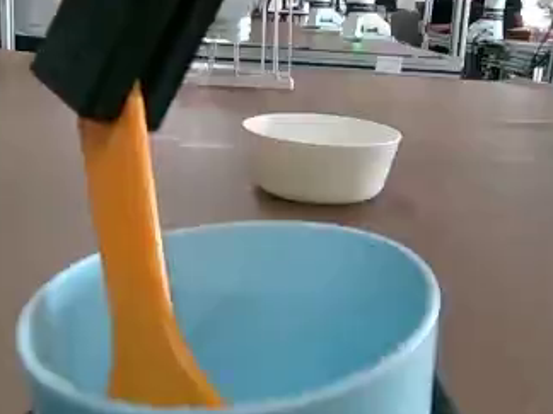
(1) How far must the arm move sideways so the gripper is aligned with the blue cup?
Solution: right by 1.2 cm
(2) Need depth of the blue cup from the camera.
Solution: 14.8 cm
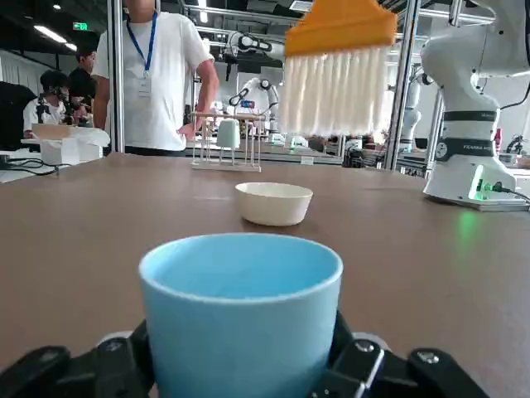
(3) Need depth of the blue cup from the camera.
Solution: 8.7 cm
